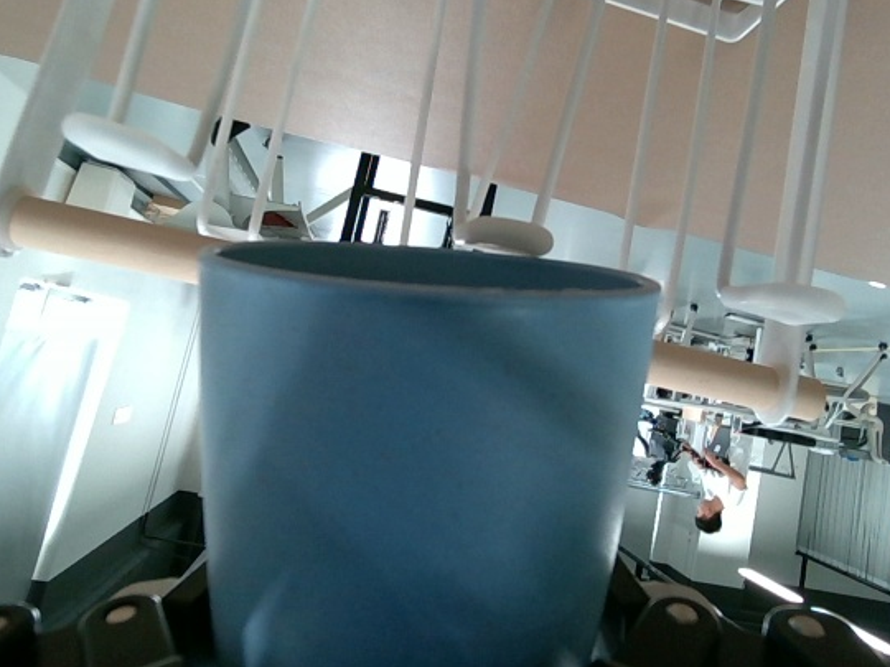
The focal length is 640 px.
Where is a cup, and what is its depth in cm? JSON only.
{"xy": [429, 463], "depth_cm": 8.4}
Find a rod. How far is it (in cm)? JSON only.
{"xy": [73, 236], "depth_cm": 16.3}
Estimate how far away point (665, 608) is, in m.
0.110
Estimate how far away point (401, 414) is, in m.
0.082
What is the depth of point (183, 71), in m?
0.473
